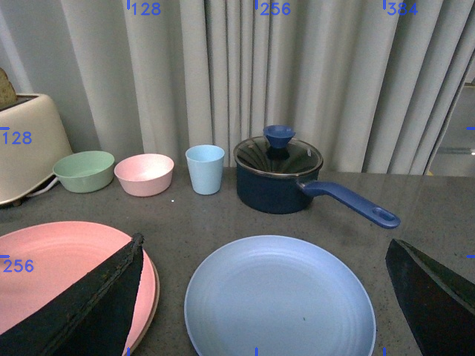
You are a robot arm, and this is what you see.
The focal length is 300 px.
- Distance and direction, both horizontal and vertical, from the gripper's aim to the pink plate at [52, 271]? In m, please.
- 0.270 metres to the left; 0.247 metres down
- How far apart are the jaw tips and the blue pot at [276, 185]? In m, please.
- ~0.415 metres
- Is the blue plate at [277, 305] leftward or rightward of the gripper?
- right
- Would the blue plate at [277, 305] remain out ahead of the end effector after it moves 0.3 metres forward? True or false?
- false
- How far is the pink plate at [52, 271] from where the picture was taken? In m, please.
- ~0.413 metres
